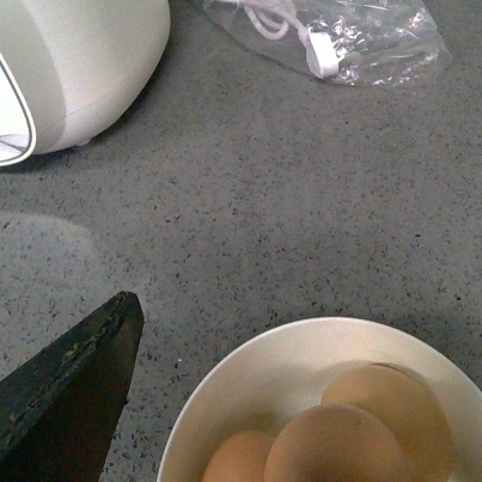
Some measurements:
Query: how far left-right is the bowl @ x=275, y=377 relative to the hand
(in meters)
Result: 0.012 metres to the left.
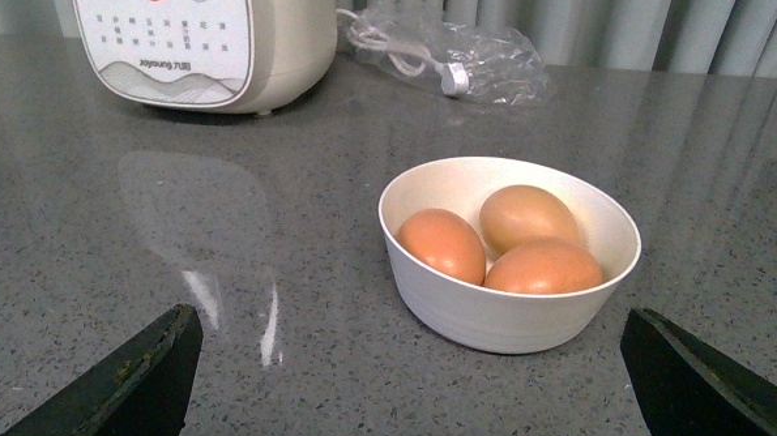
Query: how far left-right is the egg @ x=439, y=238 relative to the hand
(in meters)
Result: 0.027 metres to the right.
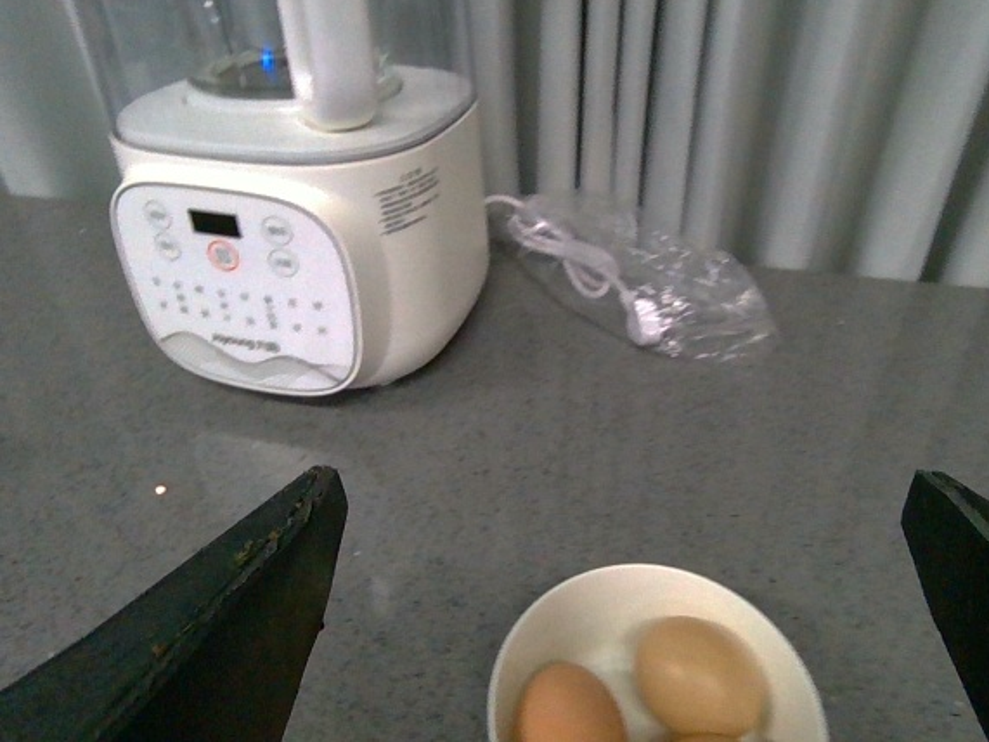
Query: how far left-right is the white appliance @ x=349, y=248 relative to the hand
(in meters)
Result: 0.119 metres to the left.
